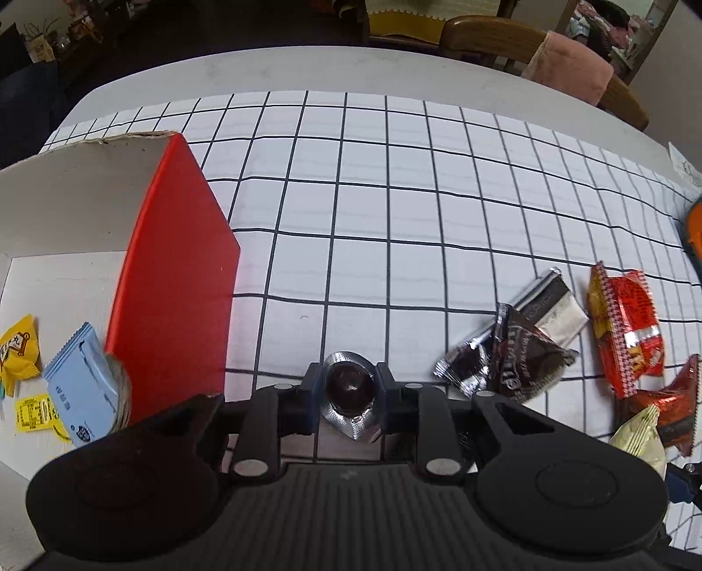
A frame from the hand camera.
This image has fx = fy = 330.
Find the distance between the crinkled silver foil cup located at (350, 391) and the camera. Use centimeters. 14.8 centimeters
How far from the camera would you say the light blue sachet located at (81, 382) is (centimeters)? 14.3 centimeters
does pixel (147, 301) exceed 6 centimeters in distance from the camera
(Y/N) Y
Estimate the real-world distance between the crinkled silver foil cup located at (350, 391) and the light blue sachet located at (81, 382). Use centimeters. 16.1 centimeters
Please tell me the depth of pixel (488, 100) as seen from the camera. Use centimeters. 29.2 centimeters
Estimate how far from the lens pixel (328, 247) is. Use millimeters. 216 millimeters
